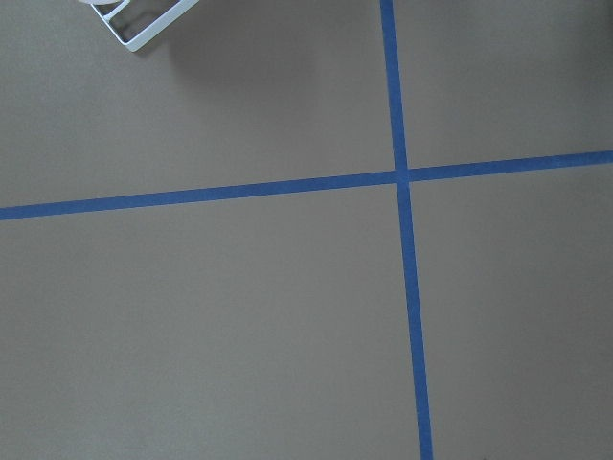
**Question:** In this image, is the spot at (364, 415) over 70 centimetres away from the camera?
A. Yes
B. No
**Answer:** B.

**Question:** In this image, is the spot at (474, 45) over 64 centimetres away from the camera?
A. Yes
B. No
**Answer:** B.

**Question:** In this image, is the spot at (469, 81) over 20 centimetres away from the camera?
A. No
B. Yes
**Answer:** B.

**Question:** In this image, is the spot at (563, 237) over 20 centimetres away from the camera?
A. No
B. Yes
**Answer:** B.

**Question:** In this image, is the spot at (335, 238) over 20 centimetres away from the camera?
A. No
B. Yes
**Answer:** B.

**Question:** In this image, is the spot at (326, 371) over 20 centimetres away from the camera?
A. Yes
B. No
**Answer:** A.

